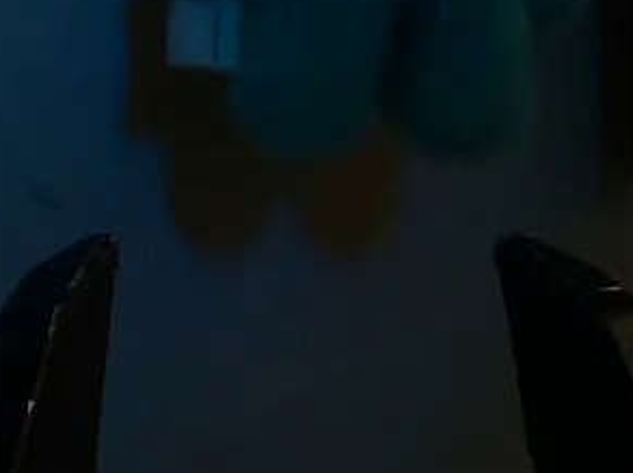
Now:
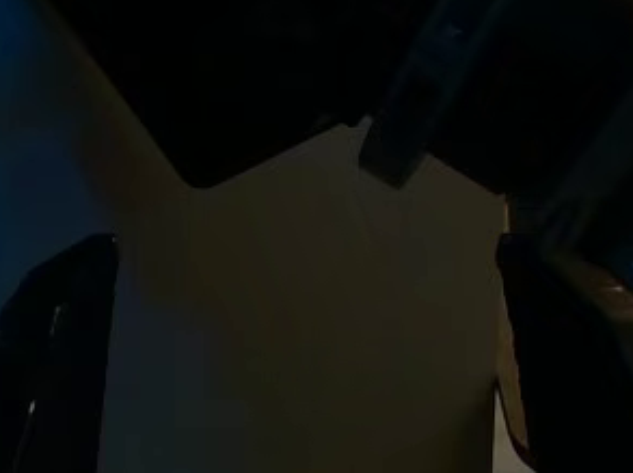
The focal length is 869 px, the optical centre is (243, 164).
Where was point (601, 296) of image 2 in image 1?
on the gripper
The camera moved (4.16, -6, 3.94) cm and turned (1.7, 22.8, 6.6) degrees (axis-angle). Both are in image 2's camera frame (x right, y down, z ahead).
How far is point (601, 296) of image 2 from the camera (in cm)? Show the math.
Same point in image 1: it moves with the camera, so can't triangulate
Estimated depth ≈ 8.5 cm
